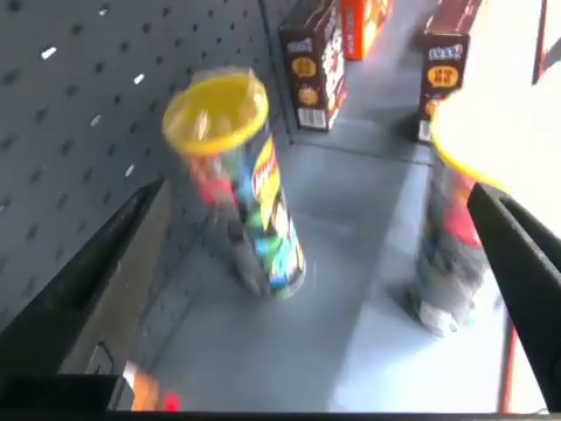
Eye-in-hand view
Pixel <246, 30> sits 37.7 centimeters from the camera.
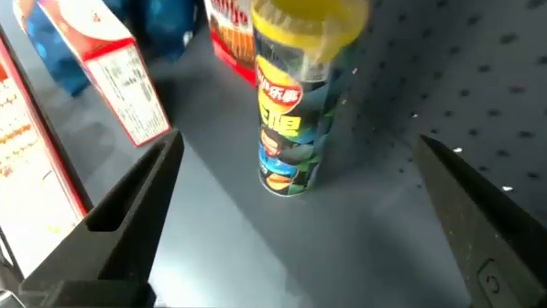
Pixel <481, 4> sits 19.9 centimeters from the camera.
